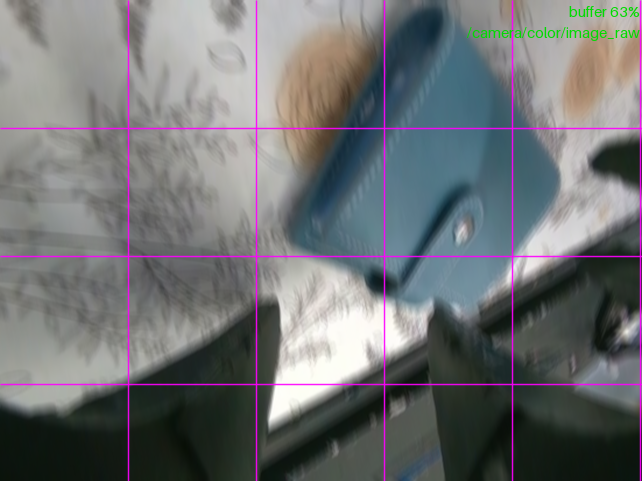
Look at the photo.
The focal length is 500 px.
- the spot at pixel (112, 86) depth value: 10.6 centimetres
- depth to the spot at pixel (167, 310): 13.6 centimetres
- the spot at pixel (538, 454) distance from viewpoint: 5.4 centimetres
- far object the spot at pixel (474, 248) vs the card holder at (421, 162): the spot at pixel (474, 248)
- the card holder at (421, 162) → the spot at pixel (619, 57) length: 16.2 centimetres
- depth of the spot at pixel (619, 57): 23.3 centimetres
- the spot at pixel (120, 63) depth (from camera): 10.5 centimetres
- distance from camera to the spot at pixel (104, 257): 12.0 centimetres
